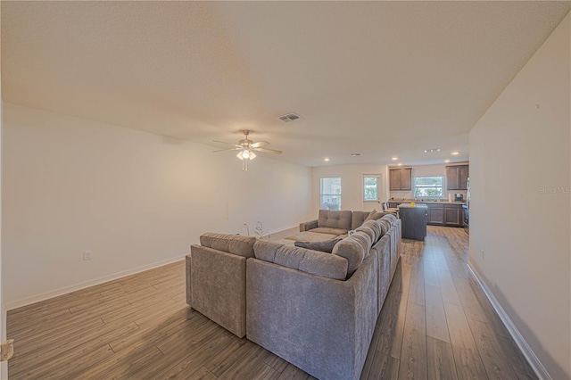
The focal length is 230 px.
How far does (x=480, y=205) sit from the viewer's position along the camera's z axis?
3090mm

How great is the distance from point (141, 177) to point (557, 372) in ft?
16.5

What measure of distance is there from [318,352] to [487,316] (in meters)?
2.06

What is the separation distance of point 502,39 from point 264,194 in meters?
5.45

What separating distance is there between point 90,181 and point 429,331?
4.59 meters

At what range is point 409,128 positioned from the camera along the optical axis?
3.62m

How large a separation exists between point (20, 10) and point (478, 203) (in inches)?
193

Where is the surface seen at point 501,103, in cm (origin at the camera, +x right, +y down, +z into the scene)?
(228, -91, 238)

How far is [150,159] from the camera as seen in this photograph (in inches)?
153

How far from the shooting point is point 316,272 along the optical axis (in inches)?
69.1

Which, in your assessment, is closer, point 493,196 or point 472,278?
point 493,196

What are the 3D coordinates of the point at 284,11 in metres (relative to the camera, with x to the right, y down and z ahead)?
(-0.01, -1.11, 1.40)

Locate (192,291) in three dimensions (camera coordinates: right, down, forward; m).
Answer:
(-1.07, 1.16, 2.58)

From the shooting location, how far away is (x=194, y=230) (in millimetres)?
4605

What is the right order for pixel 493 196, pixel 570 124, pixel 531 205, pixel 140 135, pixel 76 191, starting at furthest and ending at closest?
pixel 140 135 > pixel 76 191 > pixel 493 196 > pixel 531 205 > pixel 570 124

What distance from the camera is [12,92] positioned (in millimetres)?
2371

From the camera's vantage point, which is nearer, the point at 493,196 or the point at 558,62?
the point at 558,62

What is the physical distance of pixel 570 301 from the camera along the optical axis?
143 cm

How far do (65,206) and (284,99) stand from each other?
3.24 metres

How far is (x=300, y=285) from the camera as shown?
5.82 feet

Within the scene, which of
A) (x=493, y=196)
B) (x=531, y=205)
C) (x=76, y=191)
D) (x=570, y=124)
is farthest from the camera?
(x=76, y=191)

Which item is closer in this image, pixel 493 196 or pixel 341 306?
pixel 341 306

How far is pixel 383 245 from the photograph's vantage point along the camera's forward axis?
2.50m
